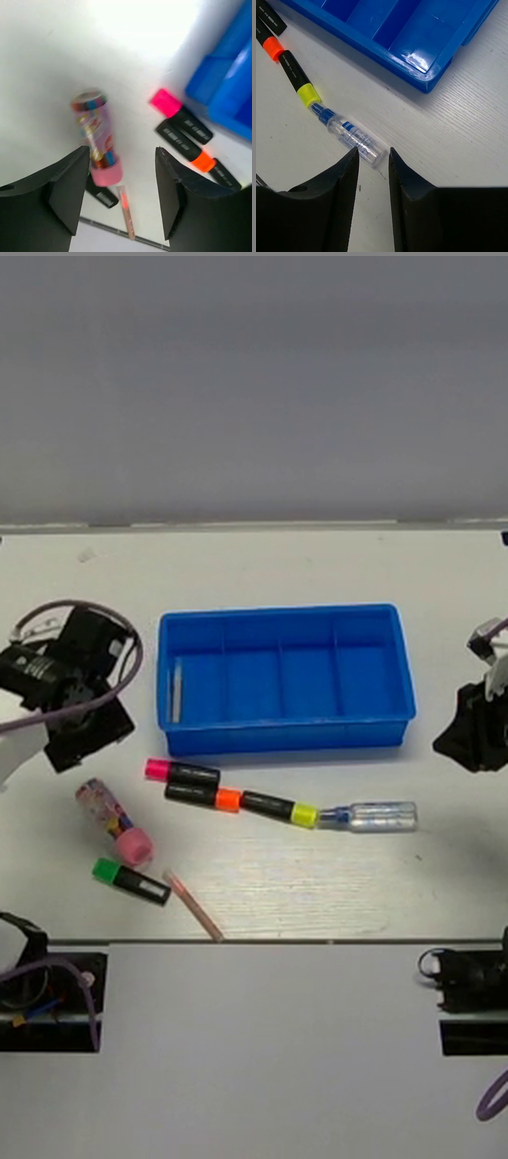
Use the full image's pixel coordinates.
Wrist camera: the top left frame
fingertip advance needed to reach the pink marker located at (x=167, y=103) (centimeters) ... 10.7
the pale stick located at (x=126, y=210) distance along gripper axis (centimeters) ... 2.9
the pink marker located at (x=167, y=103) lateral side vs the fingertips ... right
